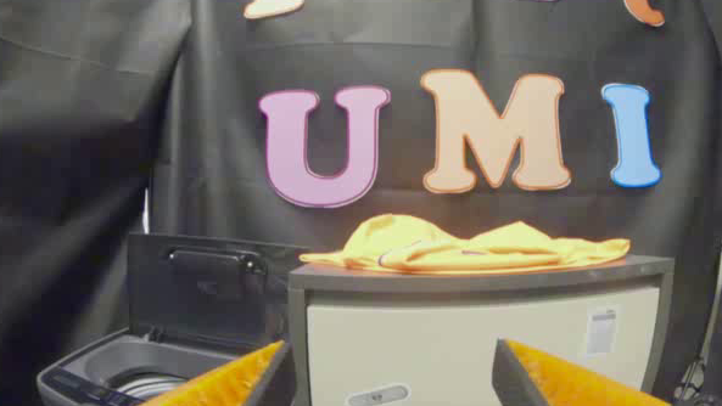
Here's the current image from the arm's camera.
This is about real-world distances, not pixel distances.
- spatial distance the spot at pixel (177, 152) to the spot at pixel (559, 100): 34.1 in.
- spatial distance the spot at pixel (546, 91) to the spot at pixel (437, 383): 29.8 in.
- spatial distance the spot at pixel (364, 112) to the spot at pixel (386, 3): 12.9 in.
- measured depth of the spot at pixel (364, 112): 32.3 in.
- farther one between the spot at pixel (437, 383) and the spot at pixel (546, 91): The spot at pixel (546, 91).
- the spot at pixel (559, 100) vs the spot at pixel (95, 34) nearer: The spot at pixel (95, 34).
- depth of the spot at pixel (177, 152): 31.7 in.
